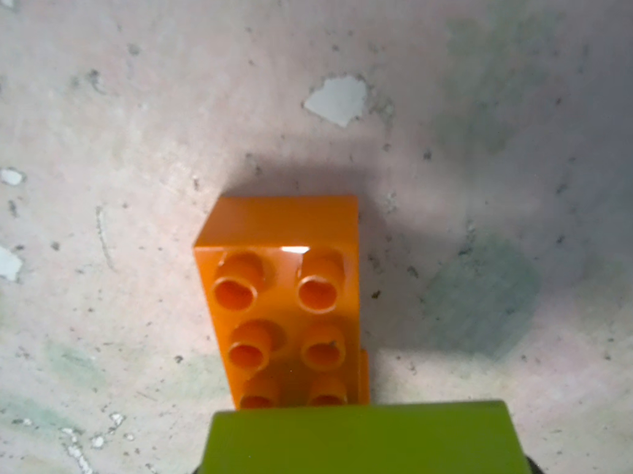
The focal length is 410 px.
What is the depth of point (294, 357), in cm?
8.9
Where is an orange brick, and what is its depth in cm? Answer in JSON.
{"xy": [276, 252], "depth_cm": 7.9}
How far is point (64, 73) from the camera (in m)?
0.082
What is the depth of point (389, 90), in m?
0.084
